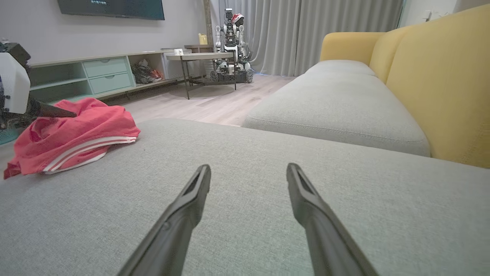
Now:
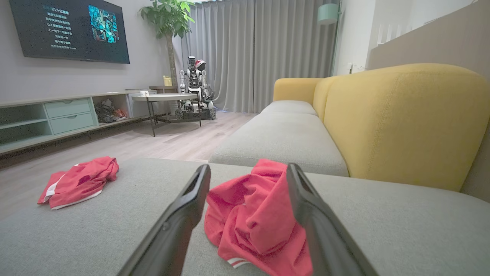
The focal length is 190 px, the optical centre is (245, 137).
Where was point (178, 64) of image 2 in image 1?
[215, 19]
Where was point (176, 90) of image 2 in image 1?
[211, 49]
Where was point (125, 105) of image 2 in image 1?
[160, 65]
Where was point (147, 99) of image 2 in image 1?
[181, 57]
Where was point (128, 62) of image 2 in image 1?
[162, 18]
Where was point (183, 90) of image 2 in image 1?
[219, 49]
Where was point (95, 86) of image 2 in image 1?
[132, 45]
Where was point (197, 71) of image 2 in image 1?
[234, 26]
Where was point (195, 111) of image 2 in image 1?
[230, 73]
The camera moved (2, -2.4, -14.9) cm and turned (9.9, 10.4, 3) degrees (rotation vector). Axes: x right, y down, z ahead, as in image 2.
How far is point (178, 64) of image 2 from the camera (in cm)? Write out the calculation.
Same point in image 1: (215, 19)
Lens distortion: small
With the camera's turn undone = (215, 19) rotated by (-9.9, -10.4, -3) degrees = (177, 59)
Disparity in y = 59 − 64 = -5 px, too small to triangulate
Depth by eye ≈ 343.5 cm
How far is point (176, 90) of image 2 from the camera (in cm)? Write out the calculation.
Same point in image 1: (211, 49)
Lens distortion: small
With the camera's turn undone = (211, 49) rotated by (-9.9, -10.4, -3) degrees = (173, 86)
Disparity in y = 86 − 90 = -4 px, too small to triangulate
Depth by eye ≈ 314.1 cm
